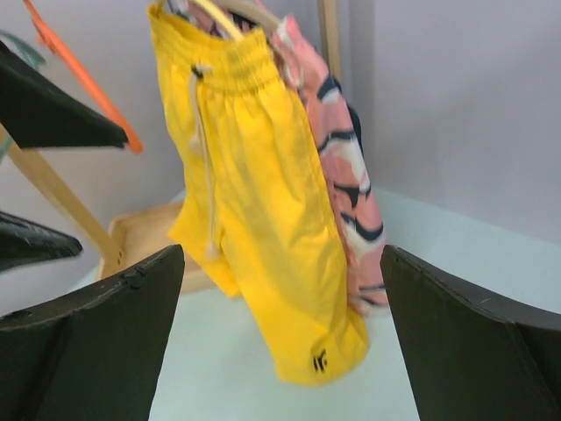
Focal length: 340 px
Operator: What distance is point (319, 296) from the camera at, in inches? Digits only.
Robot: 18.3
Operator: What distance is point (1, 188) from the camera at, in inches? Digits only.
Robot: 26.0
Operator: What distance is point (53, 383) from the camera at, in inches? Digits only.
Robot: 2.6
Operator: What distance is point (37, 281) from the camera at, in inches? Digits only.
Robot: 30.5
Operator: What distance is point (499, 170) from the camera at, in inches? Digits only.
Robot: 23.7
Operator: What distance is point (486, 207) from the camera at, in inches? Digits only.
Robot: 26.3
